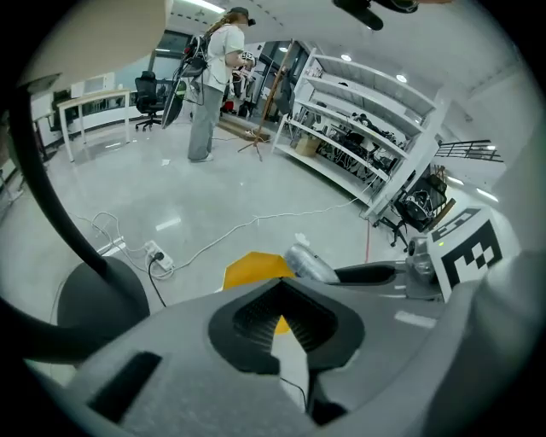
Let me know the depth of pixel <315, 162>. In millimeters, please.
approx. 2077 mm
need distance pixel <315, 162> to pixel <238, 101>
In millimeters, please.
approx. 3898 mm
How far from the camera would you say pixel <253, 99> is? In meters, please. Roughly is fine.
approx. 4.21 m
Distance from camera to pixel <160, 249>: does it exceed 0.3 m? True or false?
true
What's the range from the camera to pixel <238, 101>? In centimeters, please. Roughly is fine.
approx. 348 cm
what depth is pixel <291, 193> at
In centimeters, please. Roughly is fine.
approx. 133 cm
